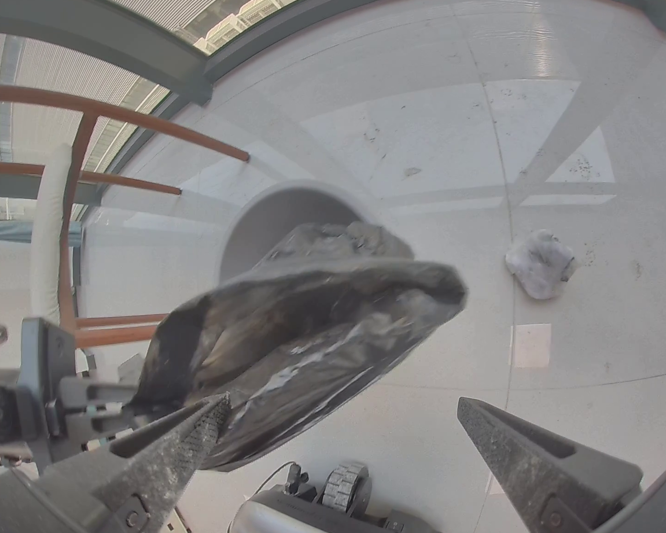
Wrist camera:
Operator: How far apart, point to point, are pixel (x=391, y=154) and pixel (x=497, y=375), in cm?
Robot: 44.3 cm
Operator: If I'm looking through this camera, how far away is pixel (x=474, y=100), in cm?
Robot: 34.3 cm
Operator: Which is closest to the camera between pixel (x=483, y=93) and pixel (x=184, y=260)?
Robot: Pixel (x=483, y=93)
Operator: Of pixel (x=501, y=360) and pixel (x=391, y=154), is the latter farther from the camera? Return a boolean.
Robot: True
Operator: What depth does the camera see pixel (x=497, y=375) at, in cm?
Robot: 32.5 cm
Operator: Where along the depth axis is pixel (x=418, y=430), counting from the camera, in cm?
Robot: 38.1 cm
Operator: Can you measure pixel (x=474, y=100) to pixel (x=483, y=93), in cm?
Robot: 2.4 cm
